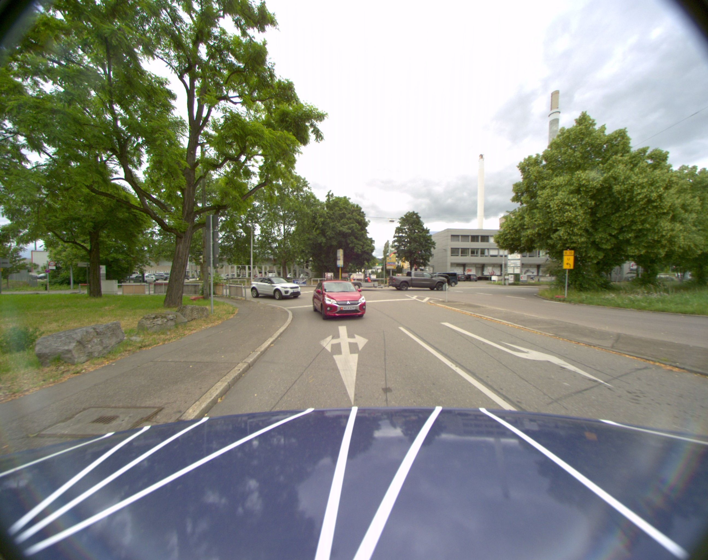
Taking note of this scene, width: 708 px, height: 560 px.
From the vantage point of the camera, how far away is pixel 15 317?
8.87 m

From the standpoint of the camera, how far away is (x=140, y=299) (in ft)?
49.2

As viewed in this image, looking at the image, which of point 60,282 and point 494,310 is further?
point 60,282

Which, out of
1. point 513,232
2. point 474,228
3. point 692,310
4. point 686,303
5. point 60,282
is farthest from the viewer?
point 474,228

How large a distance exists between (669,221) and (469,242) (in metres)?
44.6

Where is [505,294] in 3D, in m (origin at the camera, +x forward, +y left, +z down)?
(23.63, -14.25, 1.07)

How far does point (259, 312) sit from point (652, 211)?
74.2 feet

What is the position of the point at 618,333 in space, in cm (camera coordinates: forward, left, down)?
(747, -790, 153)

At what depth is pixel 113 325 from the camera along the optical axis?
785cm

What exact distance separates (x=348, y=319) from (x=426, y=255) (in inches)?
1245

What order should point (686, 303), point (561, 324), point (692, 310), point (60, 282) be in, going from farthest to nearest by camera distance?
point (60, 282) → point (686, 303) → point (692, 310) → point (561, 324)

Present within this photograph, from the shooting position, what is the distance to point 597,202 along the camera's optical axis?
1711 cm

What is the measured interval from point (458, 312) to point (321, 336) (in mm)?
6823

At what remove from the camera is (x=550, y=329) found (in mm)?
7668

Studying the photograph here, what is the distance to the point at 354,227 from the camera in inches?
1364

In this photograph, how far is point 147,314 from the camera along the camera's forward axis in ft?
33.4

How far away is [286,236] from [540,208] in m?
30.0

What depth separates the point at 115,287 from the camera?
18153 millimetres

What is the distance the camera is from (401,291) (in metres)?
24.6

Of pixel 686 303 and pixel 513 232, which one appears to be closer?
pixel 686 303

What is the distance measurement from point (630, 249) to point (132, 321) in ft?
86.3

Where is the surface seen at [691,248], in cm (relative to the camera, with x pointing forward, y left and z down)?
(2053, -2774, -285)

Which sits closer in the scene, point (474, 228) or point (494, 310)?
point (494, 310)
